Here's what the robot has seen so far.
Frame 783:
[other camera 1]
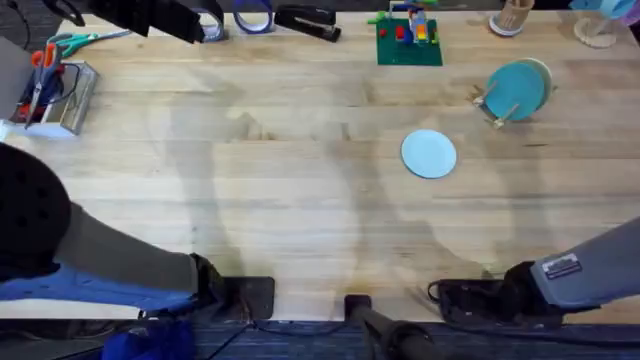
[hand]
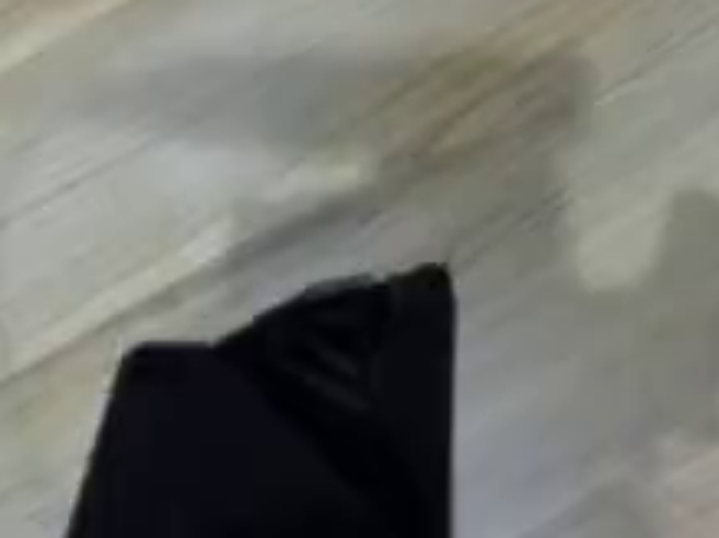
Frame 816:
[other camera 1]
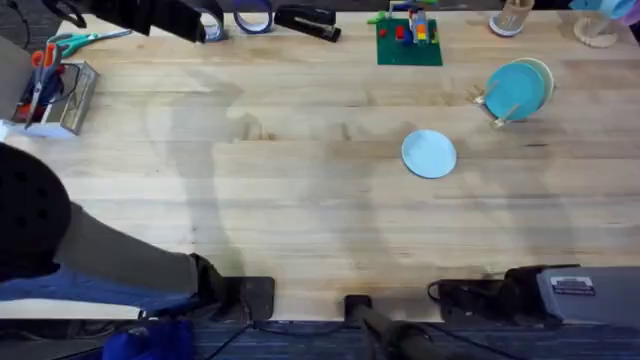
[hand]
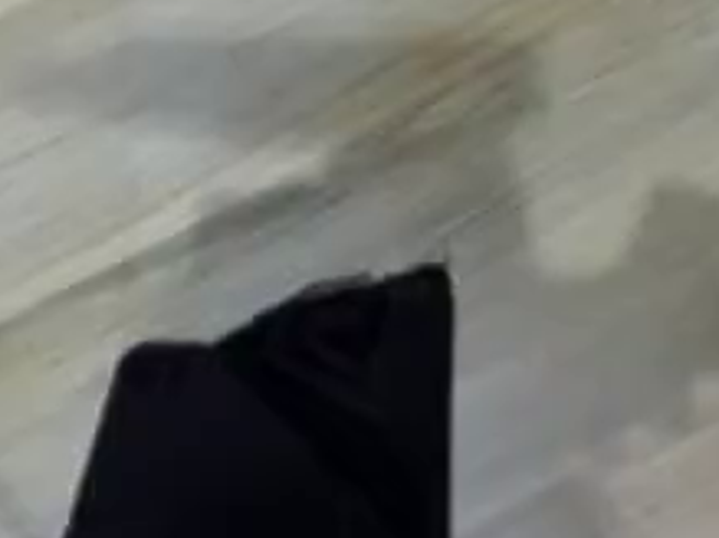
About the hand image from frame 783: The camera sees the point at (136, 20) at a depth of 0.414 m.
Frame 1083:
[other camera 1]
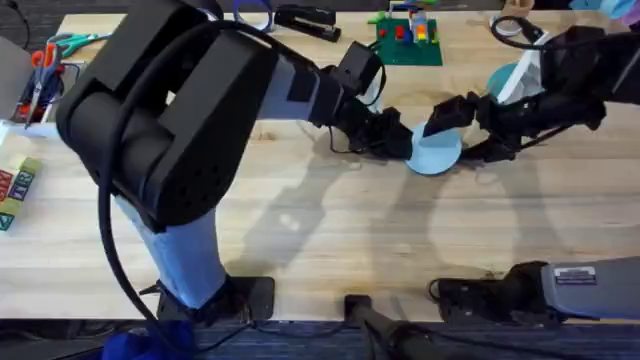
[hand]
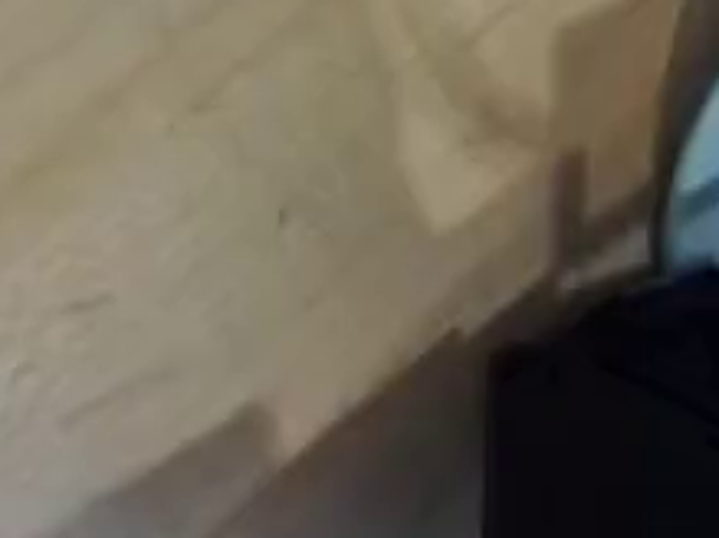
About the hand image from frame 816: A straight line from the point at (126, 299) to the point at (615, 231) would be 0.169 m long.
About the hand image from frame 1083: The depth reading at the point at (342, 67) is 0.124 m.
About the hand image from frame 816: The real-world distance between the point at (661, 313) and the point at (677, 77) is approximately 0.083 m.
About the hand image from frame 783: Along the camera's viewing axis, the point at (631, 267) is 0.412 m out.
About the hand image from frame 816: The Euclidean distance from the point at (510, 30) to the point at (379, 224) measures 0.081 m.
